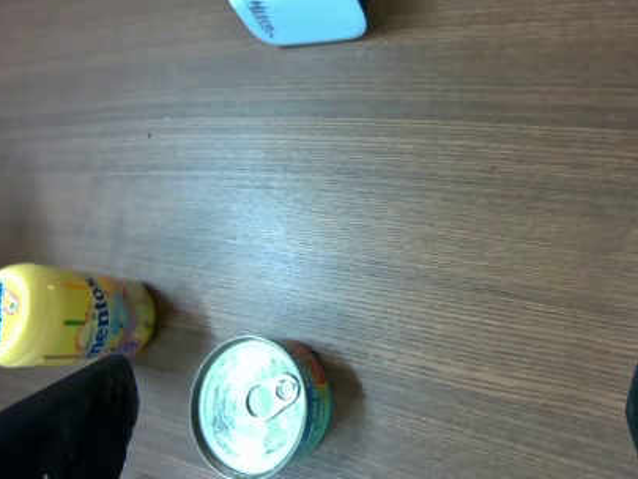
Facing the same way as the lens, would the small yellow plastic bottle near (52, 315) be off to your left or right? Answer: Left
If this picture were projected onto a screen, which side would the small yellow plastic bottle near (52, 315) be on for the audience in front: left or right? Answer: Left
